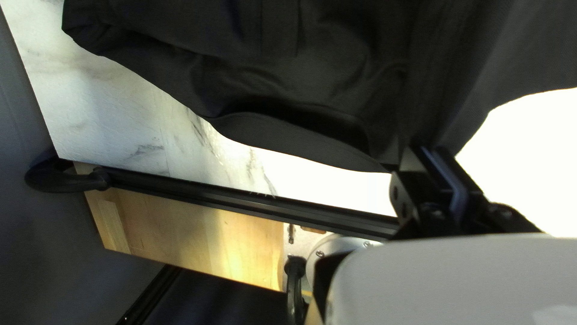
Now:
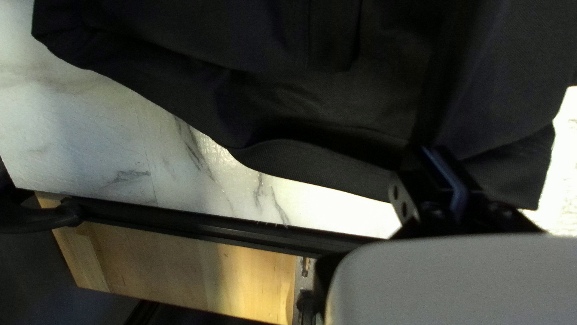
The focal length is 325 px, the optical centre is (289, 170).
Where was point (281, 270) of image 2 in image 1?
[272, 237]
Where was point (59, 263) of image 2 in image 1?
[90, 226]
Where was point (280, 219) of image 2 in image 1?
[269, 190]
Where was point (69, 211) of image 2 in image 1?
[99, 177]
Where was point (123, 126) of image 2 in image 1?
[143, 107]
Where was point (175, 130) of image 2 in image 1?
[183, 111]
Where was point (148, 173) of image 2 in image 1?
[162, 147]
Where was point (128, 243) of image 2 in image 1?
[146, 209]
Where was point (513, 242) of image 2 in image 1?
on the gripper
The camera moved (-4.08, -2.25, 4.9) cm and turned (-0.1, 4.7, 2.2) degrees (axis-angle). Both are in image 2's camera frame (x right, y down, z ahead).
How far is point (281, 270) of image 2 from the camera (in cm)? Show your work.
In image 1: (272, 237)
Lens distortion: small
With the camera's turn undone = (272, 237) rotated by (0.1, -4.7, -2.2) degrees = (248, 238)
Disparity in x = 248 - 281 = -33 px
Pixels from centre = 248 - 289 = -41 px
Depth = (focal length * move right - pixels from centre * move ahead) / disparity = (325 * (-4.08) - (-41) * 4.9) / (-33) = (-1326 - (-200.9)) / (-33) = -1125.1 / (-33) = 34.1 cm
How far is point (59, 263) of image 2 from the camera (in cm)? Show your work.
In image 1: (90, 226)
Lens distortion: small
With the camera's turn undone = (90, 226) rotated by (0.1, -4.7, -2.2) degrees = (54, 237)
Disparity in y = 237 - 263 = -26 px
Pixels from centre = 237 - 170 = 67 px
Depth = (focal length * move down - pixels from centre * move ahead) / disparity = (325 * (-2.25) - 67 * 4.9) / (-26) = (-731.25 - 328.3) / (-26) = -1059.55 / (-26) = 40.8 cm
